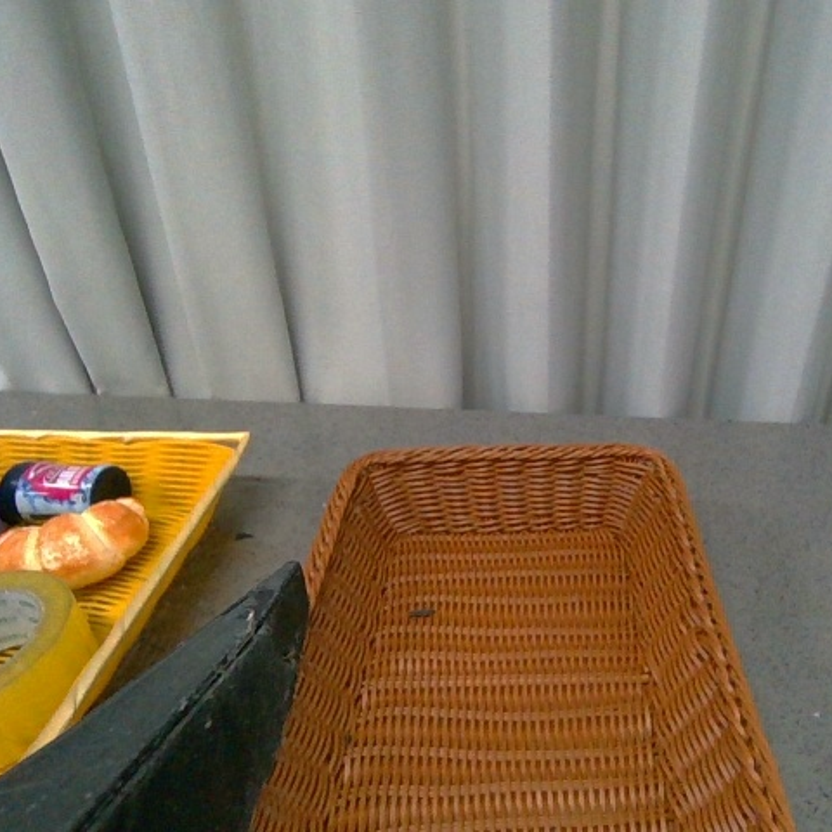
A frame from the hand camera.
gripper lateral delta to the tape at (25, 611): left: 12 in
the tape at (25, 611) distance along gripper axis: 8 in
